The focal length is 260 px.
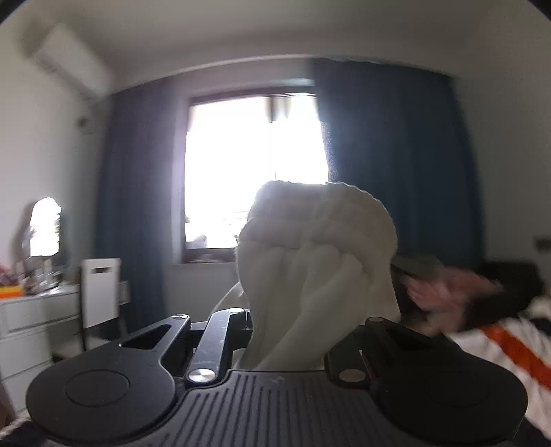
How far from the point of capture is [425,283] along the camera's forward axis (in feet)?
4.064

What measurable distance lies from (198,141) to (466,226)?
228.9 cm

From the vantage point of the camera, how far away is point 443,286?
117.9cm

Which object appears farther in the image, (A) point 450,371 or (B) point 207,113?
(B) point 207,113

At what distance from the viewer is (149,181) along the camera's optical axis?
5.750ft

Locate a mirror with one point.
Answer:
(45, 227)

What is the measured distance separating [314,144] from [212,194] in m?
0.888

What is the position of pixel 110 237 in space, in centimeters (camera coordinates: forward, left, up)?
(170.1, 130.0, 2.5)

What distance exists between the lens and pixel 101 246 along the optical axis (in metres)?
1.689

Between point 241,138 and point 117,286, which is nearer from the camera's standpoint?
point 117,286

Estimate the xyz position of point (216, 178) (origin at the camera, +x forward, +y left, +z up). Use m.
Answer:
(1.978, 0.496, 0.492)

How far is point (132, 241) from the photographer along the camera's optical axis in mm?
1701

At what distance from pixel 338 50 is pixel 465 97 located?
1192 millimetres

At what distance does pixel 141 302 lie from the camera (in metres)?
1.660

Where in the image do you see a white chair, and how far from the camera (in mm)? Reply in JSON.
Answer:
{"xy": [102, 292], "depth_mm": 1151}

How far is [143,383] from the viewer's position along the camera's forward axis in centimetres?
5.2

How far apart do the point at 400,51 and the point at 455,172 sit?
117.1 centimetres

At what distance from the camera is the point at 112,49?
138.1 cm

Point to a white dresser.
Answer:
(31, 327)

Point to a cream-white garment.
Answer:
(317, 268)

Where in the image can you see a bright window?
[255, 165]
